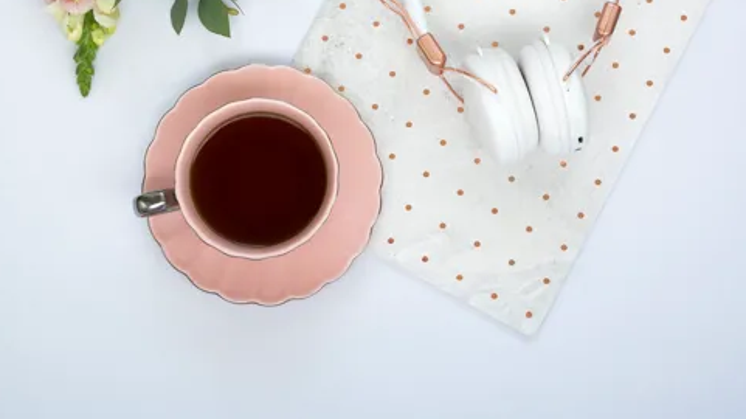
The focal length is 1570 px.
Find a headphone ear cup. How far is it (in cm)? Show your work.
Position in the image: (500, 107)
Edges: (483, 50), (515, 162)
Apparent span = √((515 − 483)² + (162 − 50)²) = 116 px
True span ≈ 7.1 cm
Distance from the camera = focal length × true span ÷ apparent span = 1570 × 7.1 ÷ 116 = 96.1 cm
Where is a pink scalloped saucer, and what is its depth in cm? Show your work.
Position in the image: (323, 242)
Edges: (267, 304), (273, 69)
Apparent span = √((273 − 267)² + (304 − 69)²) = 235 px
True span ≈ 14.9 cm
Distance from the camera = focal length × true span ÷ apparent span = 1570 × 14.9 ÷ 235 = 99.5 cm
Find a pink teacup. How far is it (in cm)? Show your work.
Position in the image: (191, 154)
Edges: (137, 213), (332, 146)
Apparent span = √((332 − 137)² + (213 − 146)²) = 206 px
True span ≈ 12.5 cm
Distance from the camera = focal length × true span ÷ apparent span = 1570 × 12.5 ÷ 206 = 95.3 cm
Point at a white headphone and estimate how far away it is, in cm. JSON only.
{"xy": [542, 64], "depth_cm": 95.6}
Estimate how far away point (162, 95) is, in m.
1.02
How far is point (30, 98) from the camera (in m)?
1.02
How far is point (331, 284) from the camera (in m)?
1.01
